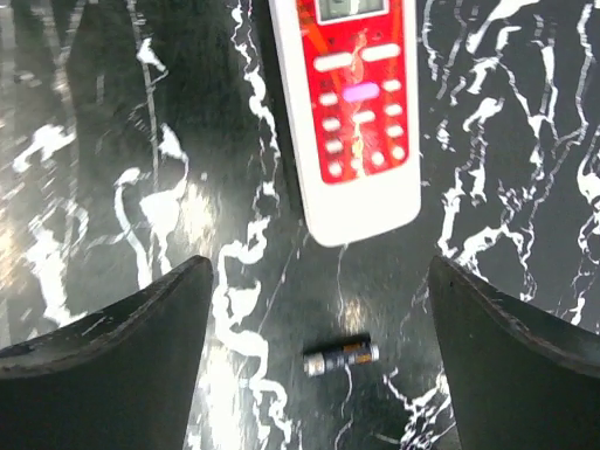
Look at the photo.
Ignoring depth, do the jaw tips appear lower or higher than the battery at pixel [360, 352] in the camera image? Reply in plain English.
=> The jaw tips are higher in the camera image.
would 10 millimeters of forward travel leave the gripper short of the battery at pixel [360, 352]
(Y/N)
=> Y.
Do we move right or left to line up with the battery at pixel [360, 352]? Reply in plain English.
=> Relative to my fingers, the battery at pixel [360, 352] is on my right.
